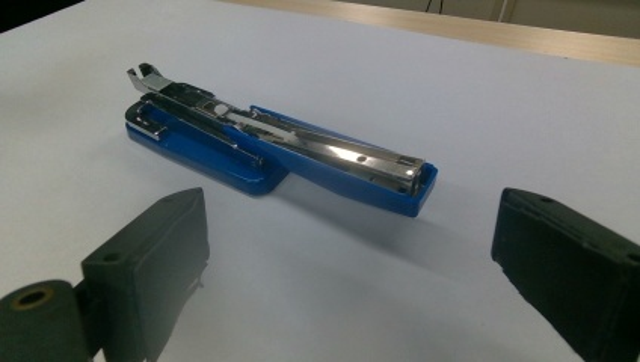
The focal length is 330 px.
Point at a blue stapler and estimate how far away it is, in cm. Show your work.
Pixel: (249, 145)
Endpoints: (258, 194), (285, 117)
Size in pixels = sqrt((285 - 258)^2 + (194 - 117)^2) = 82 px
Real size: about 4.5 cm
Distance = focal length * real size / size in pixels = 330 * 4.5 / 82 = 18.1 cm
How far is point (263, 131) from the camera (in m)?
0.177
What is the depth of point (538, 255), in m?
0.078
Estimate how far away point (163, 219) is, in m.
0.074
